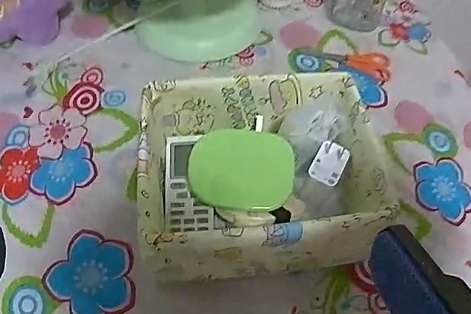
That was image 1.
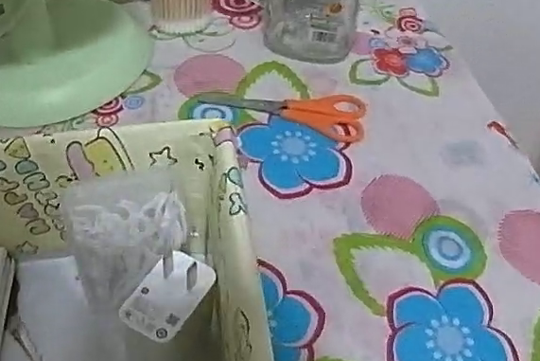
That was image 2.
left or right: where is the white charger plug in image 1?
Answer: Right
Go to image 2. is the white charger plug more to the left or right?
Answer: Left
